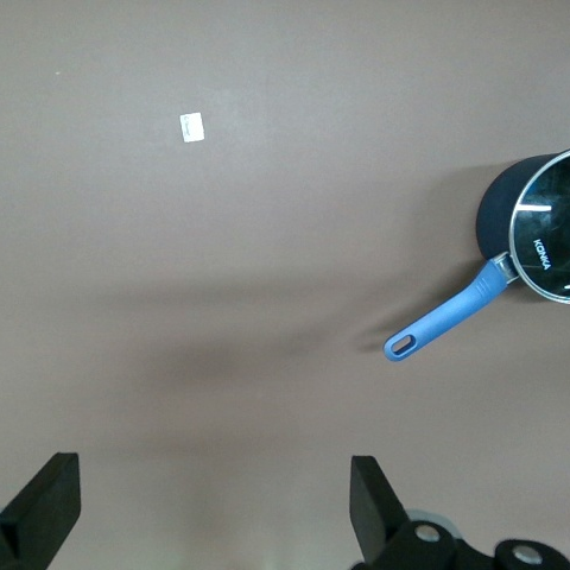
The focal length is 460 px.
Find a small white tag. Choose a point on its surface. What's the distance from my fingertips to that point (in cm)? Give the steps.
Where the fingertips would meet: pixel (217, 464), depth: about 16.4 cm
Small white tag: pixel (192, 126), depth: about 53.2 cm
Ahead = object depth - fingertip depth = 53.2 - 16.4 = 36.8 cm
Right of the fingertips: about -5.1 cm
Down from the fingertips: about -25.2 cm
Straight-line distance = sqrt(ahead^2 + right^2 + down^2) = sqrt(36.8^2 + (-5.1)^2 + (-25.2)^2) = 44.9 cm
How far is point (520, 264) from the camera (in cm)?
50.7
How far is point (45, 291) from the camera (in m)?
0.57
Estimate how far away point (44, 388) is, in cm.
59.8
